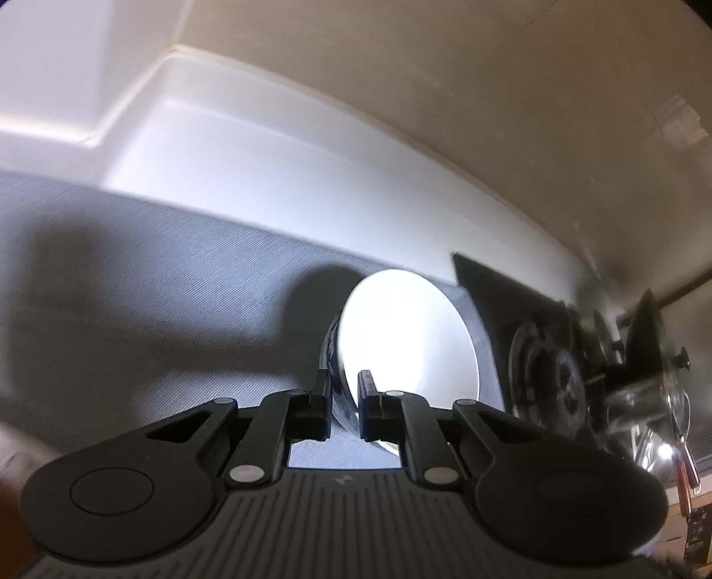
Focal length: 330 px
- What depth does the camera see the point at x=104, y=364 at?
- Approximately 14.5 centimetres.
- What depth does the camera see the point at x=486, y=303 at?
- Approximately 37.7 centimetres.
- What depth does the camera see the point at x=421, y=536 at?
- Approximately 4.4 centimetres.
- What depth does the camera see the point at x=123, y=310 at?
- Approximately 16.2 centimetres.
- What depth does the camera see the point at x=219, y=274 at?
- Approximately 20.7 centimetres.
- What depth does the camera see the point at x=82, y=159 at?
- Approximately 14.7 centimetres.
